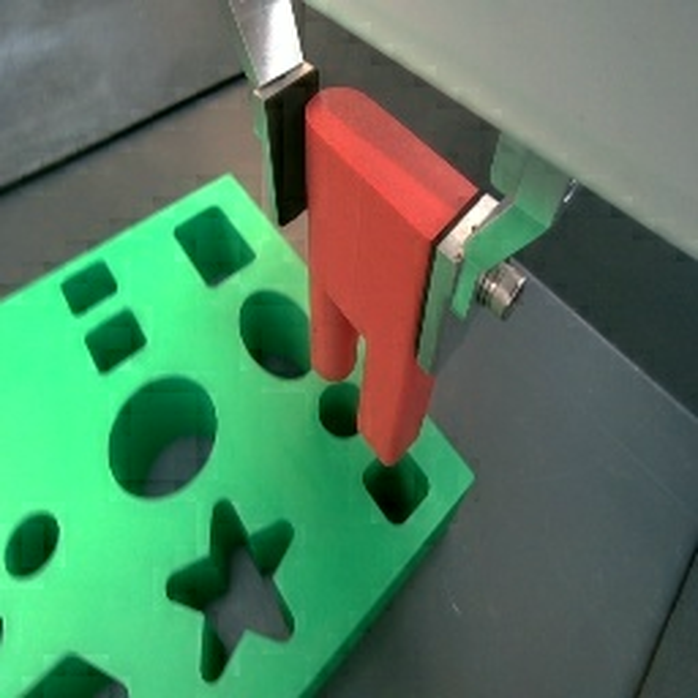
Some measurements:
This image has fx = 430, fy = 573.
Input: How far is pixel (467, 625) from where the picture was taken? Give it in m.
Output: Around 0.225 m.
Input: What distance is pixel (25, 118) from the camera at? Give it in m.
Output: Around 0.362 m.
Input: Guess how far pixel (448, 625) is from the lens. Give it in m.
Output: Around 0.225 m.
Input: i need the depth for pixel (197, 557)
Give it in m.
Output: Around 0.186 m.
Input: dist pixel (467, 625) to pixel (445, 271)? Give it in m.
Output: Around 0.175 m.
